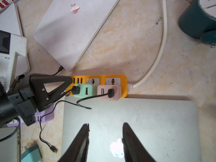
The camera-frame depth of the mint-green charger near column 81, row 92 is 17.3 centimeters.
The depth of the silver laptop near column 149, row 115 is 19.8 centimeters.
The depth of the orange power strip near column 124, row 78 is 20.2 centimeters.
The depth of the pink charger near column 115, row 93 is 15.8 centimeters.
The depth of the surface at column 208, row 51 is 19.5 centimeters.
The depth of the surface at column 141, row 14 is 23.8 centimeters.
